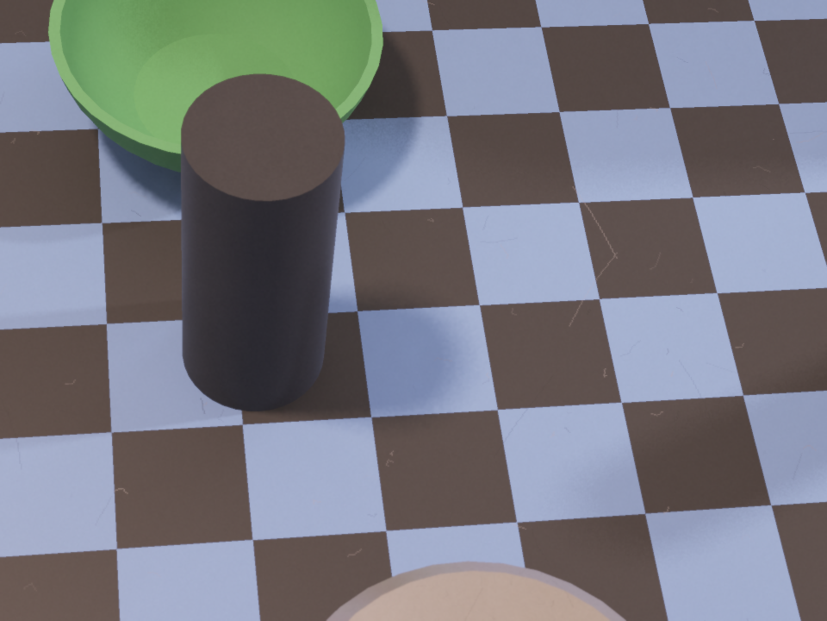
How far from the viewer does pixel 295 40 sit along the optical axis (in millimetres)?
560

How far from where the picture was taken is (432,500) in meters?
0.489

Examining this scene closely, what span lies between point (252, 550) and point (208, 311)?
0.059 metres

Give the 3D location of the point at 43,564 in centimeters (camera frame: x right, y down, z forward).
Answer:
(-8.8, 6.0, 46.9)

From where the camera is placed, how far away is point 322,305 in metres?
0.478

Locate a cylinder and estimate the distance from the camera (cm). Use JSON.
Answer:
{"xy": [258, 238], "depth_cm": 43.9}

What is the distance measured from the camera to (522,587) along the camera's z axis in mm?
354

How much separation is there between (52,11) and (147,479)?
131 millimetres

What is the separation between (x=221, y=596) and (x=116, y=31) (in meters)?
0.171

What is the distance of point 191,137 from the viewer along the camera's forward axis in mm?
436

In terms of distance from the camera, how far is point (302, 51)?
0.559 metres

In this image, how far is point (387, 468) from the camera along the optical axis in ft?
1.617

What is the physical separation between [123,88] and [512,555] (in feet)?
0.564

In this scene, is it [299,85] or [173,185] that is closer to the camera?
[299,85]

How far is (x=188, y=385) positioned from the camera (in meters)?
0.501

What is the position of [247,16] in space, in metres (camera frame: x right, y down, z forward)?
(-0.047, -0.083, 0.564)

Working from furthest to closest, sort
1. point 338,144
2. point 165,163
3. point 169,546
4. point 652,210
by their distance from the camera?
point 652,210
point 165,163
point 169,546
point 338,144

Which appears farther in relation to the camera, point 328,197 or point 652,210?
point 652,210
